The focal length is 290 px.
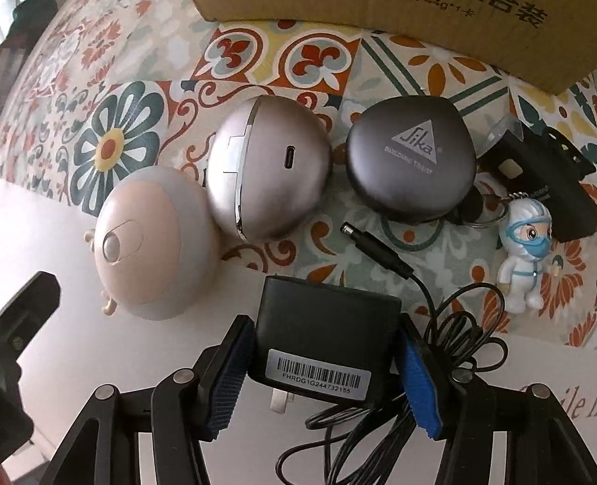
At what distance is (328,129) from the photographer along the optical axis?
0.420ft

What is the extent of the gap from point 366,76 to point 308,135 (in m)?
0.060

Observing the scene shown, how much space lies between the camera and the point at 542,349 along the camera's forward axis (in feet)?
0.345

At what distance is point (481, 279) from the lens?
0.374 ft

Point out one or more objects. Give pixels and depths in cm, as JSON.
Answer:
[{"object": "black holder", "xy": [545, 173], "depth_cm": 8.6}, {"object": "gold egg-shaped case", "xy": [267, 173], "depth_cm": 10.1}, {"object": "peach round gadget", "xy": [155, 248], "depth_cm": 10.4}, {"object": "grey round case", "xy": [410, 164], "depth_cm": 9.5}, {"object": "black adapter", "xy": [325, 340], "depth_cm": 9.5}]

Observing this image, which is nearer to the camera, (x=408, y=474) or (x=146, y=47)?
(x=408, y=474)

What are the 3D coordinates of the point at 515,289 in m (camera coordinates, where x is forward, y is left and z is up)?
(0.098, -0.094, -0.020)

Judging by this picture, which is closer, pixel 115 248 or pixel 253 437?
pixel 115 248

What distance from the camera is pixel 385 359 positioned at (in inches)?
3.60

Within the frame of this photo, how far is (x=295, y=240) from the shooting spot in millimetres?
128

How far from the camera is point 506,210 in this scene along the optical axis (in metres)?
0.098

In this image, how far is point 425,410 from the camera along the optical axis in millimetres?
66

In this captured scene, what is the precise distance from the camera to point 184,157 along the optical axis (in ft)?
0.456

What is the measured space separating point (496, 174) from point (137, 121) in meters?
0.202

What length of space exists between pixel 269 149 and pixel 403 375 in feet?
0.313

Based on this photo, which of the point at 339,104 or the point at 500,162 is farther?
the point at 339,104

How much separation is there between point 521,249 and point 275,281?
10.2 centimetres

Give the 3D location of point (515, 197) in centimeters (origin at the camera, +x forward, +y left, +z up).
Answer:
(9.9, -9.6, 2.1)
